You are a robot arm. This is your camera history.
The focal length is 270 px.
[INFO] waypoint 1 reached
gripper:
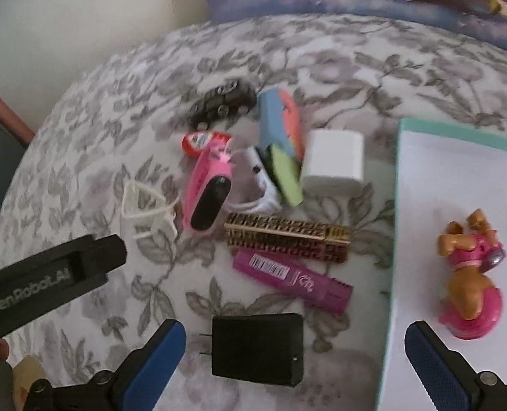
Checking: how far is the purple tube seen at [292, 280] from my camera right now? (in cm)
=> 15.6 cm
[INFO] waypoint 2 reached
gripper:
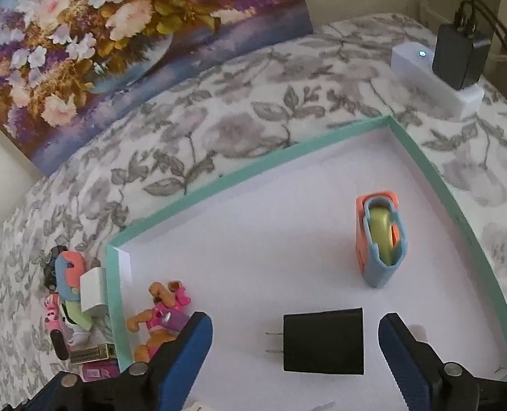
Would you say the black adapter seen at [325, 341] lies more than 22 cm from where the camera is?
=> No
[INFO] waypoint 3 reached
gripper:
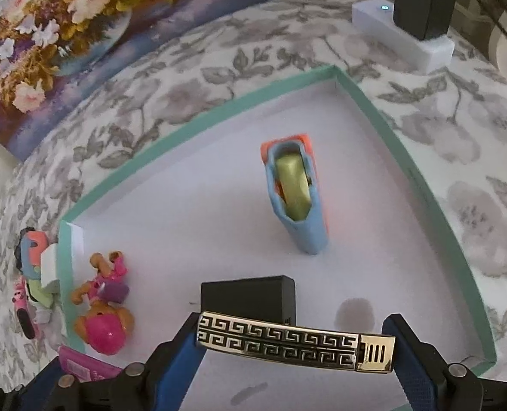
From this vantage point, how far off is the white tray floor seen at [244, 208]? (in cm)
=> 18.5 cm
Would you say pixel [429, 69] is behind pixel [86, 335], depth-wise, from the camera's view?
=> Yes
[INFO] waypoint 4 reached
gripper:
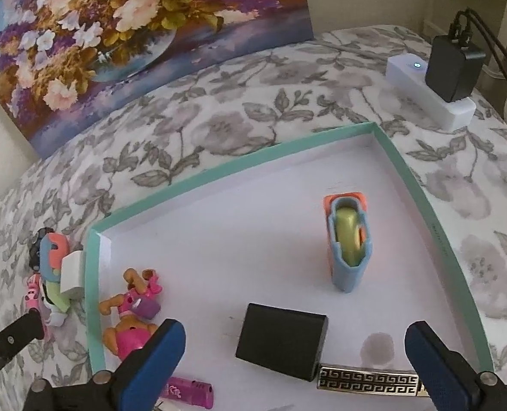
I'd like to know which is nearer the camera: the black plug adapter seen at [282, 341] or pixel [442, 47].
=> The black plug adapter seen at [282, 341]
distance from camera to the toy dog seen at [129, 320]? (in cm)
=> 17.7 cm
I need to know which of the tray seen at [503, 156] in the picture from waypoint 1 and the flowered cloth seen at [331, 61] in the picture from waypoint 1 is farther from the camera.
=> The flowered cloth
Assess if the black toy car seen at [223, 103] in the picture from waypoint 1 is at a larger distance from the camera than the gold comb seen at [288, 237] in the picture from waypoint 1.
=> Yes
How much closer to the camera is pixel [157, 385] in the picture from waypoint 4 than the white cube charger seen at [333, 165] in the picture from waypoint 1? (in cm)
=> 9.3 cm
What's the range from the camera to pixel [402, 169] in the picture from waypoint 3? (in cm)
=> 14.7 cm
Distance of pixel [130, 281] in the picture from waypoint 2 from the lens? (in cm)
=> 24.1 cm
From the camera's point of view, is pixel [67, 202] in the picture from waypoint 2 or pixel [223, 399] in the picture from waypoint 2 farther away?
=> Pixel [67, 202] in the picture from waypoint 2
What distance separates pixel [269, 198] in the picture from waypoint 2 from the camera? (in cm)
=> 22.7 cm
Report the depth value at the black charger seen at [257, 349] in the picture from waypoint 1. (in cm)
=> 12.8 cm
